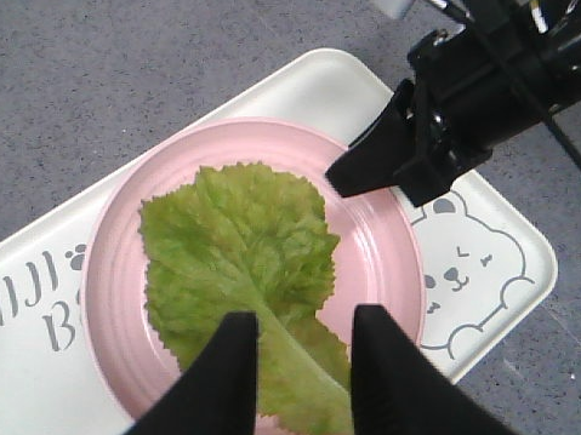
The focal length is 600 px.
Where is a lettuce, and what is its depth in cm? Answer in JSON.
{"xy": [238, 240], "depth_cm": 32.9}
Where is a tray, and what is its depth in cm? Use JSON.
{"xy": [9, 355], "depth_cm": 37.5}
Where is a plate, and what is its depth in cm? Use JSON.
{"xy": [376, 253], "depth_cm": 40.7}
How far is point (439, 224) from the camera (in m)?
0.44
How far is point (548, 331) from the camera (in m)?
0.41
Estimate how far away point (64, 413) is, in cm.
36.3
